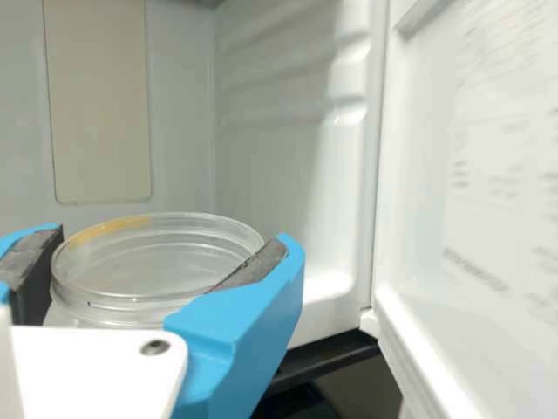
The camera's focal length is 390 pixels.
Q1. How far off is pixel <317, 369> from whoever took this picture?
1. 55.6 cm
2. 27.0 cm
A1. 2

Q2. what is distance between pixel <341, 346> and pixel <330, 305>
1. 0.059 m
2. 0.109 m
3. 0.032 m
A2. 3

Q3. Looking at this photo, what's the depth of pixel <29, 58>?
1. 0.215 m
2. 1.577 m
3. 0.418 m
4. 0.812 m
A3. 3

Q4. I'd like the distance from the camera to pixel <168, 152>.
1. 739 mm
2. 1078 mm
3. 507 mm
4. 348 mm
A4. 3

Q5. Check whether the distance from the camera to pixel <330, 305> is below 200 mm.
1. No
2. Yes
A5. 1

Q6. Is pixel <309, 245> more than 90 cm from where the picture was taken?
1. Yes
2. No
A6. 2

